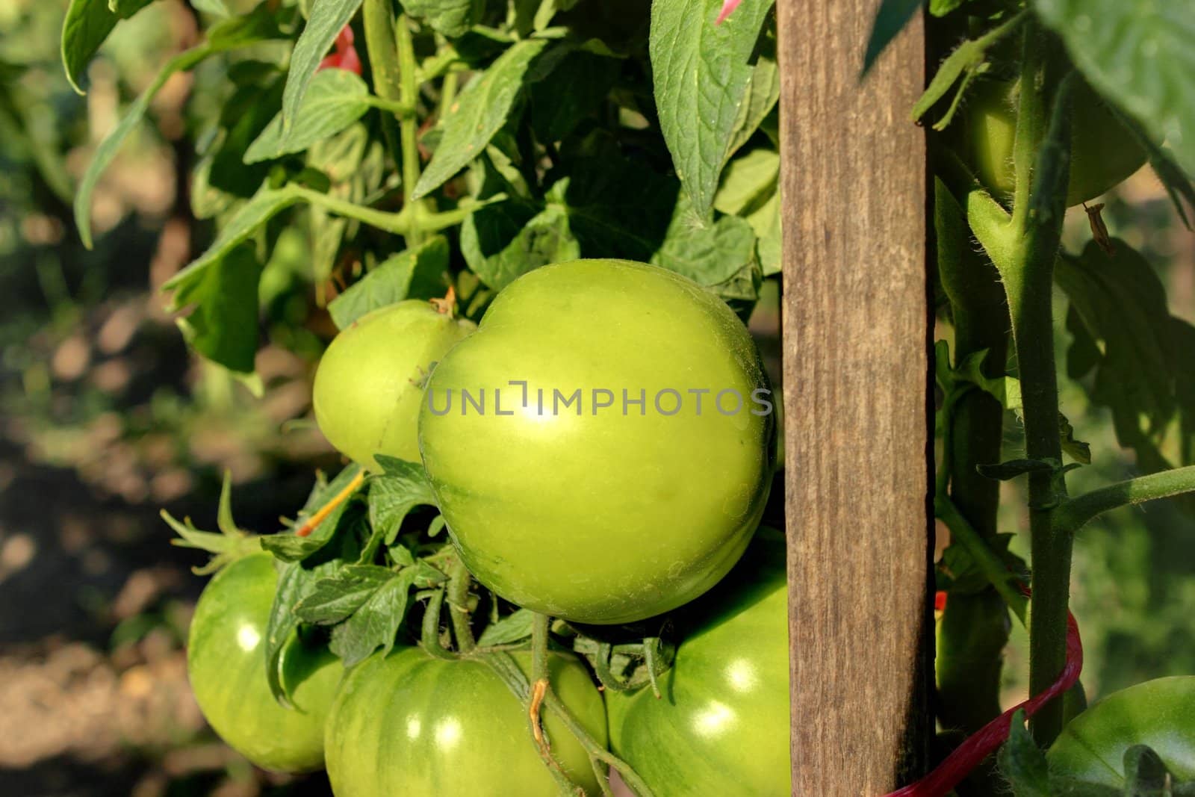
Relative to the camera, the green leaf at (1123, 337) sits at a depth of 17.9 inches.
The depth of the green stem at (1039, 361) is 13.1 inches.
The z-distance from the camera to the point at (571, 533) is 13.6 inches.
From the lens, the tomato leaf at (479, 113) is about 15.9 inches away.
